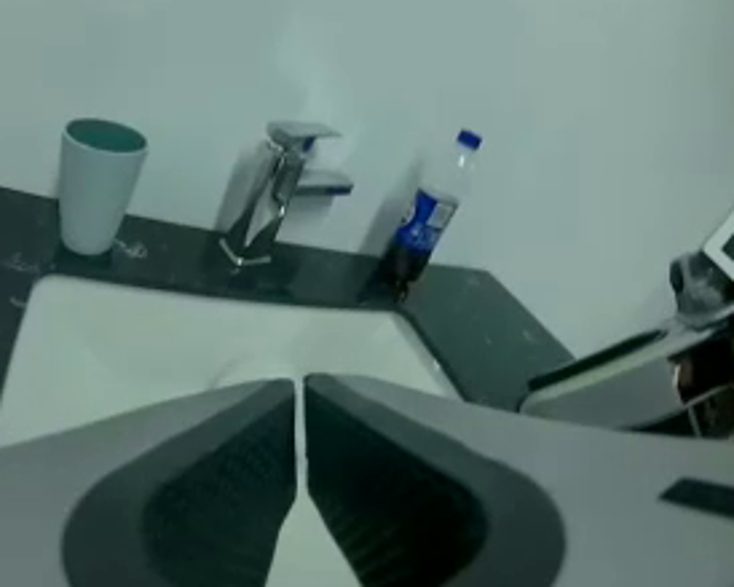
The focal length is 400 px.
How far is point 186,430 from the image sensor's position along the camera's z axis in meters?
0.081

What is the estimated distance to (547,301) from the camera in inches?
38.68

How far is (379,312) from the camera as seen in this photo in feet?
1.861

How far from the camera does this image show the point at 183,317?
16.07 inches

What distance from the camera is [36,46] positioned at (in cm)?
27.6

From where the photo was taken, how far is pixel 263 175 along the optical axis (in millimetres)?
440

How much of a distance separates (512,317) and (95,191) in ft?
2.129

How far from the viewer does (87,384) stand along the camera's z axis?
30.6 centimetres

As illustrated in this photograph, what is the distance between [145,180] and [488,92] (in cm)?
49.9

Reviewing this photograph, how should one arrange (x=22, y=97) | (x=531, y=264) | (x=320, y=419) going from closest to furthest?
(x=320, y=419) < (x=22, y=97) < (x=531, y=264)

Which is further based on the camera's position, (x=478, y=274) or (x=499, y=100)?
(x=478, y=274)

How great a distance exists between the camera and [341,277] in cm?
57.8

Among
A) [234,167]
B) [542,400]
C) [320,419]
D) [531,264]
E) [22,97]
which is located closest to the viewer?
[320,419]

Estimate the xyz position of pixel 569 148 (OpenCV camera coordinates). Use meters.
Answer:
(0.379, -0.246, 0.685)

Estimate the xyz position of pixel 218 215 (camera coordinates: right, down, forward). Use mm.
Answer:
(-197, -98, 506)

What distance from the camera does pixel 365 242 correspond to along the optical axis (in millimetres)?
638

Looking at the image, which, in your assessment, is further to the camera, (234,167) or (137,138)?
(234,167)

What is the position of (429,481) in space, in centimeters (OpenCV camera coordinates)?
(1.2, 3.5, 7.6)

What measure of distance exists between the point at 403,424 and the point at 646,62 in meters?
0.892

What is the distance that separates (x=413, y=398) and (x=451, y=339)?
49.2 centimetres

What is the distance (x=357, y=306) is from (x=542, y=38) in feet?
1.594

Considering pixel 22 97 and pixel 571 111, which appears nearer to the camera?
pixel 22 97

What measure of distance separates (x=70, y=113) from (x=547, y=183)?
2.522ft
